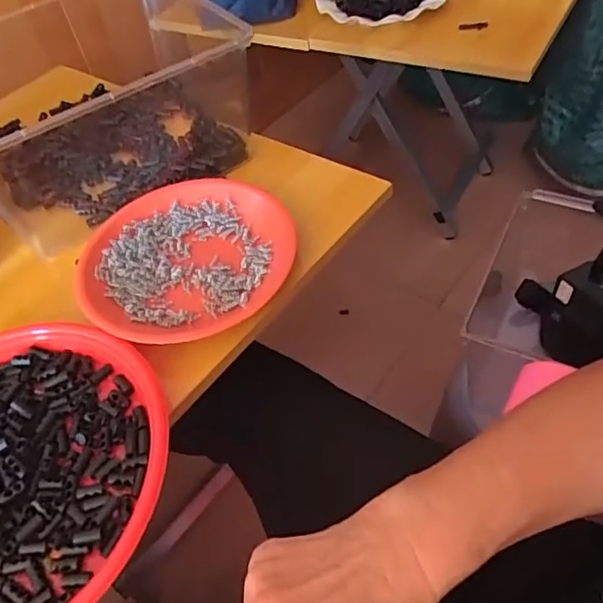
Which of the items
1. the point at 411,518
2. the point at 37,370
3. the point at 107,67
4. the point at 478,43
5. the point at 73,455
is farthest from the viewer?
the point at 478,43

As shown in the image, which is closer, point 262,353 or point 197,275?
point 197,275

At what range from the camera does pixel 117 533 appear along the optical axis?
361 mm

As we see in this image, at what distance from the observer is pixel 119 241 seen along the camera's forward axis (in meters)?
0.517

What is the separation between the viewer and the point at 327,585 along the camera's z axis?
0.911 ft

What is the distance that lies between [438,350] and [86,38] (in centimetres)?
78.1

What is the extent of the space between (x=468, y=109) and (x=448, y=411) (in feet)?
2.771

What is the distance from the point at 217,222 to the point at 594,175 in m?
0.769

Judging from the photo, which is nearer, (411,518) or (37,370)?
(411,518)

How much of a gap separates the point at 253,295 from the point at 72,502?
20.4 cm

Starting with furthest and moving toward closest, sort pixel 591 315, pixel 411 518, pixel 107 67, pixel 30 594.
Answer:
pixel 107 67 → pixel 591 315 → pixel 30 594 → pixel 411 518

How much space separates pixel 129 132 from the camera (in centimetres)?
63.8

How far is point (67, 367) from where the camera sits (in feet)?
1.453

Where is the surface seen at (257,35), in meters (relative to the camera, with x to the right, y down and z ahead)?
(-0.064, -0.381, 0.764)

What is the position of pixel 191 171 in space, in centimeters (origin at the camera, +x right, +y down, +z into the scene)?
(-11.9, -14.1, 58.2)

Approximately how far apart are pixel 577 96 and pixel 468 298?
1.276ft

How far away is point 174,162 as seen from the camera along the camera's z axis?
601 millimetres

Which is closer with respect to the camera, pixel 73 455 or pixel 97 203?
pixel 73 455

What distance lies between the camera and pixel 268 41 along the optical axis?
2.531 ft

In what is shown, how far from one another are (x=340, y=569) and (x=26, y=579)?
8.11 inches

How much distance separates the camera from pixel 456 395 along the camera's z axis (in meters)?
0.679

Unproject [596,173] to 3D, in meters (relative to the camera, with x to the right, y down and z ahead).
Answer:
(0.514, -0.228, 0.997)

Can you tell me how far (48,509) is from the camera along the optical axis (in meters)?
0.367
